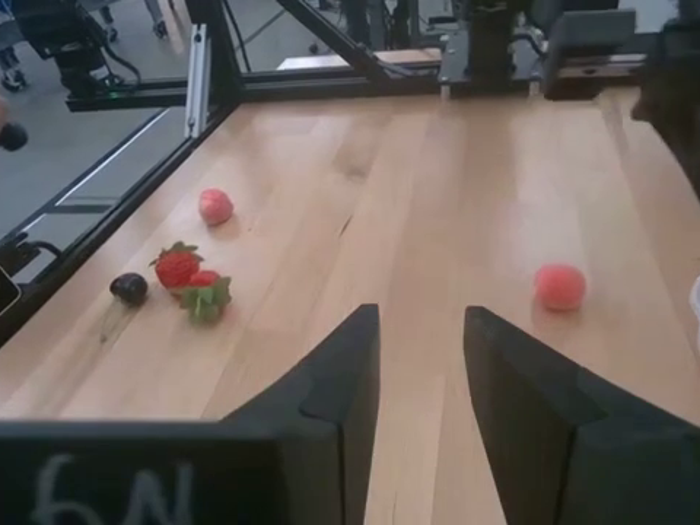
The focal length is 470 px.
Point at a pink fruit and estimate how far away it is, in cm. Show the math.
Position in the image: (218, 209)
Edge pixels: (215, 188), (215, 225)
Size in the image = 225 − 188 = 37 px
Real size ≈ 3.4 cm
Distance from the camera = focal length × real size / size in the image = 470 × 3.4 / 37 = 43.2 cm
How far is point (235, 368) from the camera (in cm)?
30.6
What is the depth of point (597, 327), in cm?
29.5
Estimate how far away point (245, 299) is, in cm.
35.8
